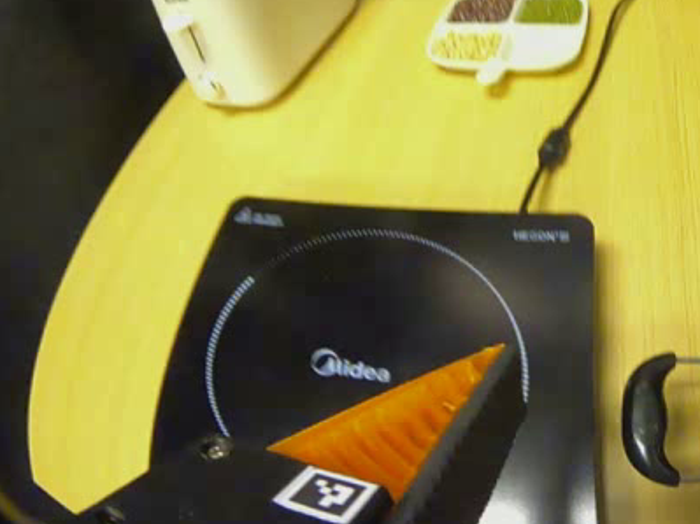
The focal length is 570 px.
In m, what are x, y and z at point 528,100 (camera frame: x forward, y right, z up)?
(0.473, 0.160, 0.167)

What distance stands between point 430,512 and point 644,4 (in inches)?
25.02

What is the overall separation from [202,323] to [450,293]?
17.7 centimetres

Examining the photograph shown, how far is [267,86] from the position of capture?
56.5 cm

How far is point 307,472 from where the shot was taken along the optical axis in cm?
10.6

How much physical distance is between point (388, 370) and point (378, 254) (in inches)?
3.38

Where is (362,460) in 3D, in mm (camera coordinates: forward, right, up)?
(118, -3, -48)

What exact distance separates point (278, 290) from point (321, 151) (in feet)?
0.653

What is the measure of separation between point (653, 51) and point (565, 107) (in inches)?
5.04

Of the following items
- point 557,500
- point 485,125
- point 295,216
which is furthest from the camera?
point 485,125

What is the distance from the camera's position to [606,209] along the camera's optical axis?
14.82 inches

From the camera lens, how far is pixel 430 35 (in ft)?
1.919

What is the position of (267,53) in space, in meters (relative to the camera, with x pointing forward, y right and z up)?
(0.540, -0.098, 0.221)

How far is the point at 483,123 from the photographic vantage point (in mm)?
475

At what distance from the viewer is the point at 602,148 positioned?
409mm

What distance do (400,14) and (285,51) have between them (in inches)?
6.95

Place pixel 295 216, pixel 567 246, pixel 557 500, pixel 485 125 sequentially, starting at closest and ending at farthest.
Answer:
pixel 557 500 → pixel 567 246 → pixel 295 216 → pixel 485 125

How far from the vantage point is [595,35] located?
1.622ft

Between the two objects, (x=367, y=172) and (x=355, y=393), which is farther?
(x=367, y=172)

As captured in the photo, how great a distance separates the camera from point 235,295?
1.270 ft

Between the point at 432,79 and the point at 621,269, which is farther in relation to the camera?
the point at 432,79

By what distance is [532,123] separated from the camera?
455 mm
